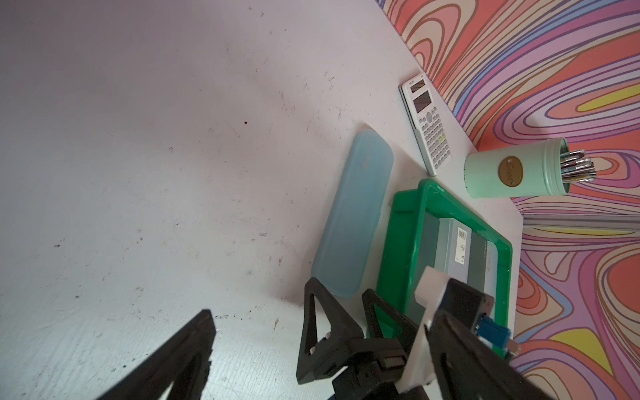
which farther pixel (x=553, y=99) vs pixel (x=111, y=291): pixel (x=553, y=99)
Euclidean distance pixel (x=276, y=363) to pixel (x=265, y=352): 0.020 meters
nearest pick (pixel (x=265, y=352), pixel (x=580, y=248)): pixel (x=265, y=352)
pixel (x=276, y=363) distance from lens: 0.245 meters
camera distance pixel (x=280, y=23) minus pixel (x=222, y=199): 0.047 meters
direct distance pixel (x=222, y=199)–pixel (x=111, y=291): 0.104 meters
